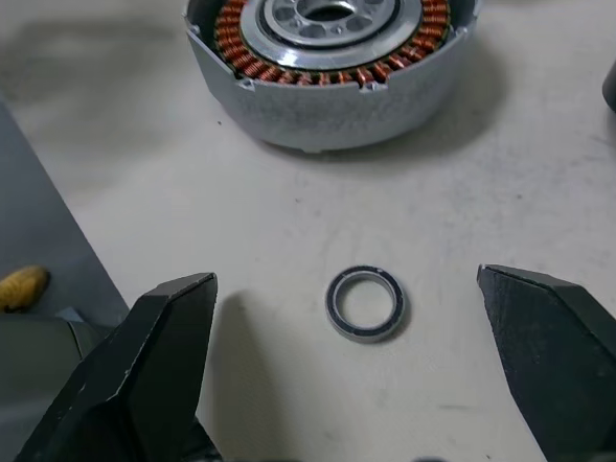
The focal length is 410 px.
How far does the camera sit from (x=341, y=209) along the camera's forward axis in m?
0.13

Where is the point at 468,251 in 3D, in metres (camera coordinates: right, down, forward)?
(0.045, 0.006, 0.116)

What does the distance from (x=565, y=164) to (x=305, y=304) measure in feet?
0.30

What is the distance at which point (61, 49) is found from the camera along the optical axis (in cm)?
18.1

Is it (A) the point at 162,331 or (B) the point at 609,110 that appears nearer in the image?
(A) the point at 162,331

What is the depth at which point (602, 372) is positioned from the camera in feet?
0.21

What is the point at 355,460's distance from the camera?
9.3 cm

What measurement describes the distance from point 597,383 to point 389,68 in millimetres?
94

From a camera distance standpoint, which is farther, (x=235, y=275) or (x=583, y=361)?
(x=235, y=275)

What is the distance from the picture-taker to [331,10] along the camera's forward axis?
142 millimetres

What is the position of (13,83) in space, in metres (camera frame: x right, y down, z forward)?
(-0.127, -0.064, 0.173)

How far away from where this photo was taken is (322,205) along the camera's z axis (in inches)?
5.03

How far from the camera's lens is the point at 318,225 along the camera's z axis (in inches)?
4.90

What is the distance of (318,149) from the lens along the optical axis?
0.13 meters

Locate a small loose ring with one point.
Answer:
[365,302]

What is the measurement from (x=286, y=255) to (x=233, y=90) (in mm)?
53

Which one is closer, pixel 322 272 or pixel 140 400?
pixel 140 400
